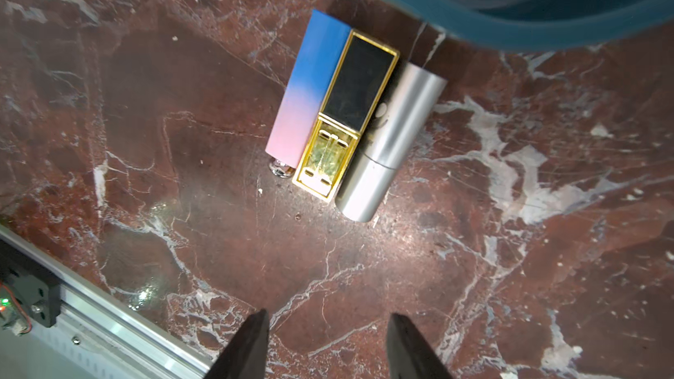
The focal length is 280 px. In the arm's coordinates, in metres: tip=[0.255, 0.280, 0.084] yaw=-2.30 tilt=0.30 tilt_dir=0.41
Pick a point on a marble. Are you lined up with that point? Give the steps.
Marble: at (543, 242)
Where the gripper would land: (363, 215)
Offset right in the picture ≈ 0.093 m
Offset up in the picture ≈ -0.001 m
Picture right, in the arm's axes = (cos(yaw), sin(yaw)) = (cos(-2.30), sin(-2.30)) = (-0.666, -0.746)
Picture up, in the arm's axes = (-sin(yaw), cos(yaw)) = (0.746, -0.666)
Move = offset right * picture right + offset up * picture up = 0.093 * (-0.666, -0.746) + (-0.001) * (0.746, -0.666) = (-0.063, -0.069) m
New position = tip + move = (0.255, 0.280) + (-0.063, -0.069) = (0.192, 0.211) m
Distance to move = sqrt((-0.063)^2 + (-0.069)^2) = 0.093 m
Lined up (within 0.02 m)? 0.093 >= 0.02, so no
